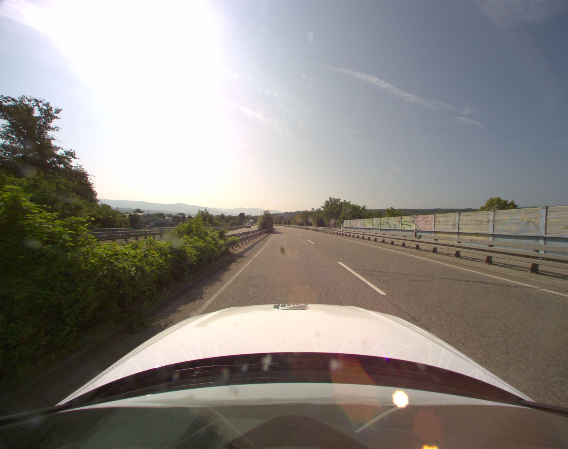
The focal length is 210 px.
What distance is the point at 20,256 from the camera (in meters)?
2.45

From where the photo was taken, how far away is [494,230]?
10.1 m

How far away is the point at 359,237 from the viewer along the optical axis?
20541 millimetres

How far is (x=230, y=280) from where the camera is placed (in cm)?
587

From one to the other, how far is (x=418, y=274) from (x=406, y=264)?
1.50 meters

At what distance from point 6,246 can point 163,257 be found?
221 cm

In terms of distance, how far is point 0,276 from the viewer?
2.16 meters

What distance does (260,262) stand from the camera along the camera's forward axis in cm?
869

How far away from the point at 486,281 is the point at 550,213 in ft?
19.0

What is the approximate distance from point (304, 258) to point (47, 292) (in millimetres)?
7835

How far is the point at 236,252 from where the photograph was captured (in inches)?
445

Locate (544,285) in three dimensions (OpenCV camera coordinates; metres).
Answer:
(5.94, 1.42, 4.92)

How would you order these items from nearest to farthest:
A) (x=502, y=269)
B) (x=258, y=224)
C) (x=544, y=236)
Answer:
(x=502, y=269), (x=544, y=236), (x=258, y=224)

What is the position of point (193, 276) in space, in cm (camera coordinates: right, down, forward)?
(-252, 141, 569)

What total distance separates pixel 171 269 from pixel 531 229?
13123 mm

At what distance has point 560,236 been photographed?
7.61m

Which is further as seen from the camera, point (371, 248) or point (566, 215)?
point (371, 248)

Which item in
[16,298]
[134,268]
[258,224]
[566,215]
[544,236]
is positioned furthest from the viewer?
[258,224]

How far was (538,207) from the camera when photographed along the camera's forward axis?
839 centimetres

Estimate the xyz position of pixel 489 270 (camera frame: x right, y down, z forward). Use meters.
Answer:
(6.09, 1.40, 6.42)

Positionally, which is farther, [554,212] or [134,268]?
[554,212]

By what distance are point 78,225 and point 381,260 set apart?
8.90 meters
